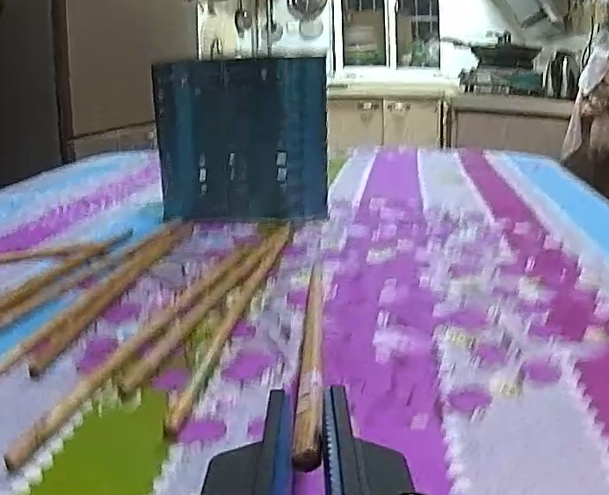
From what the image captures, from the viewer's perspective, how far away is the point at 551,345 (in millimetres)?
236

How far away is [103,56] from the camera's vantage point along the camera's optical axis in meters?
1.105

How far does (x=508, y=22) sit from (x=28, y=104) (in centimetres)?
307.2

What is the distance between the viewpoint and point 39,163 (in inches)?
43.31

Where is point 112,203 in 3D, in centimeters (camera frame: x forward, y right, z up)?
(55.2, -20.5, 4.9)

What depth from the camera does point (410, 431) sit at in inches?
7.22

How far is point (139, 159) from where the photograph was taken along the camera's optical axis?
0.851m

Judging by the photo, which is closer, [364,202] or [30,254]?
[30,254]

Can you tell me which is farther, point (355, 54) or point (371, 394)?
point (355, 54)

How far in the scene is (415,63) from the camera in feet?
11.931

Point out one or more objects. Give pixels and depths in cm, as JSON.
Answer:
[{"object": "holder", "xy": [242, 141], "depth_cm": 42.4}]

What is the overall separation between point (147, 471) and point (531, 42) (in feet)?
9.906

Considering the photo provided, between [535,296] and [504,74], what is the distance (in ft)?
7.087

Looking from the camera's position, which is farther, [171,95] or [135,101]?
[135,101]

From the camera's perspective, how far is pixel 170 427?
0.602ft

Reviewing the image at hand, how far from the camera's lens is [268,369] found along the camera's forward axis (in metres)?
0.230

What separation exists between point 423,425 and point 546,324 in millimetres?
110

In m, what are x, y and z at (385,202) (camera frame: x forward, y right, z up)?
(0.505, 0.076, 0.043)
